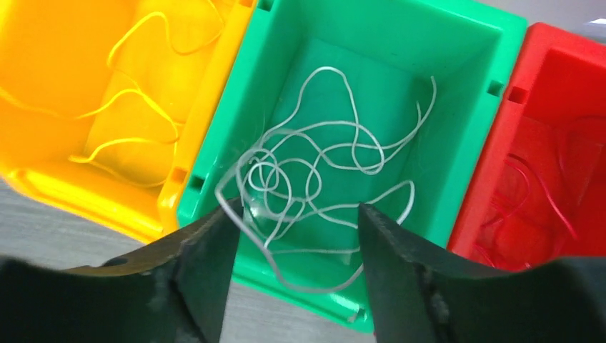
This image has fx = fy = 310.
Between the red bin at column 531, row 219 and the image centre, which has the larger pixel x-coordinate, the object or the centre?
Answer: The object
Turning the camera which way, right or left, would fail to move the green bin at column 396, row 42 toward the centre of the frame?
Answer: Left
